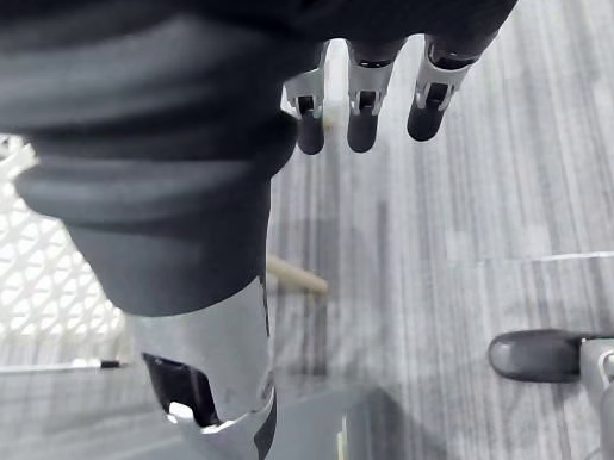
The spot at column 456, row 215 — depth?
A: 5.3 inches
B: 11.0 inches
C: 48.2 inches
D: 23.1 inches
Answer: D
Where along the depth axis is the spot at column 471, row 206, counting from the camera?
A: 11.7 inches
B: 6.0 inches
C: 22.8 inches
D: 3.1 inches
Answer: C
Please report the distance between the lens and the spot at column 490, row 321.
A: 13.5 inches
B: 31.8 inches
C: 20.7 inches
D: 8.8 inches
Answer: C
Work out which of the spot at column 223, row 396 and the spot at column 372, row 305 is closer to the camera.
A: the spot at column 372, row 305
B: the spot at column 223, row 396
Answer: B
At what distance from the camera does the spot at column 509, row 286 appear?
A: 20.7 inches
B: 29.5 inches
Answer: A
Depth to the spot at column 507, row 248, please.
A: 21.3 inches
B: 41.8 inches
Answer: A
